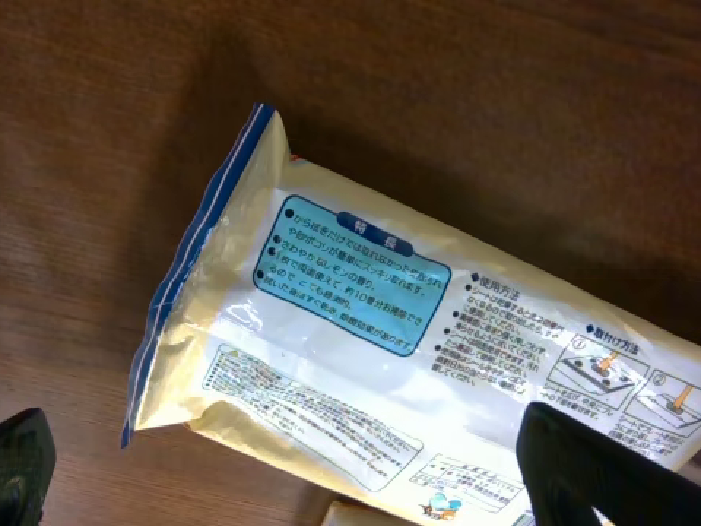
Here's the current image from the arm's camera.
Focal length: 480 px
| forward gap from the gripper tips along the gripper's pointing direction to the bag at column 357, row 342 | 0.062 metres |
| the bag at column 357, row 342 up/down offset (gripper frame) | 0.022 metres down |
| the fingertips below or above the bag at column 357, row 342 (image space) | Below |
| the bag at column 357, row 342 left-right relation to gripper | Right |
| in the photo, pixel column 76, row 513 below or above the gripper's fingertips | Below |
